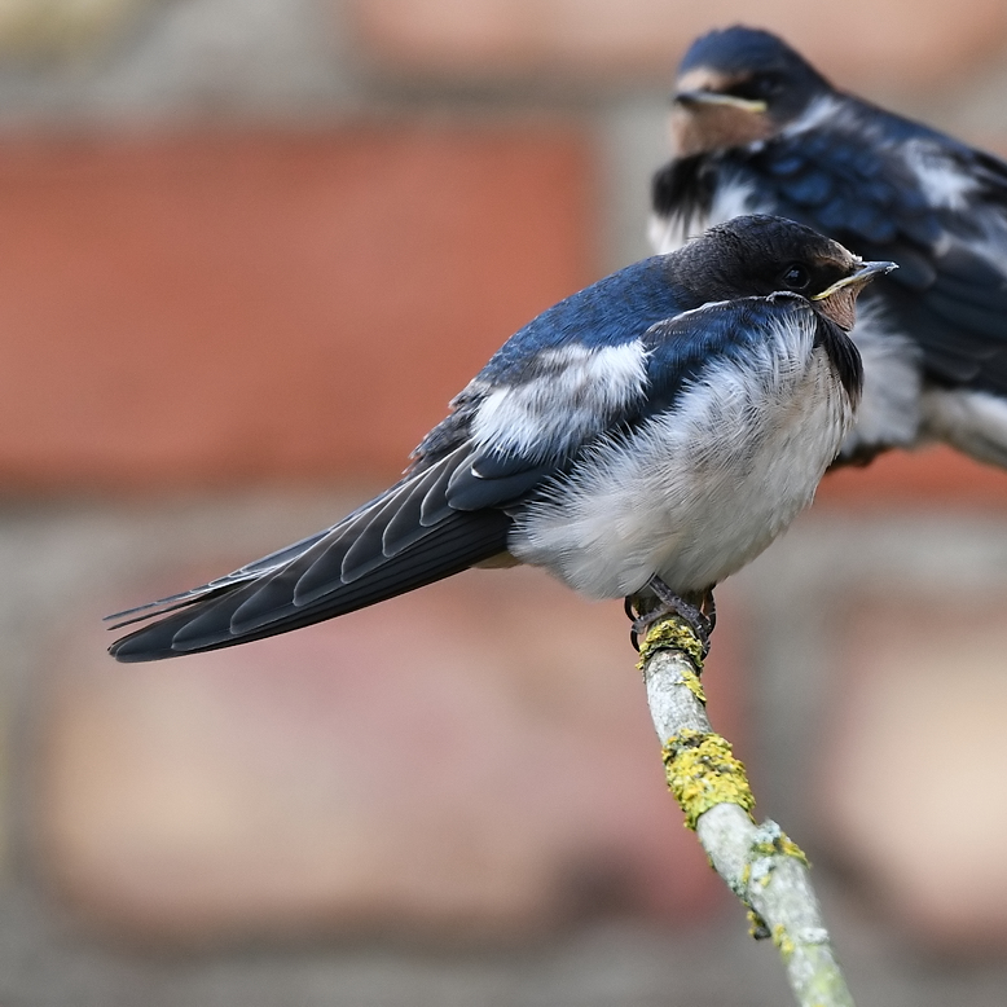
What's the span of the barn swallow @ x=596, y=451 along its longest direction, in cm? 13.5
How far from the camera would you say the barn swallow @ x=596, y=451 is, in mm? 471
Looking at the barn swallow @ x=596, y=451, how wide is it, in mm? 55
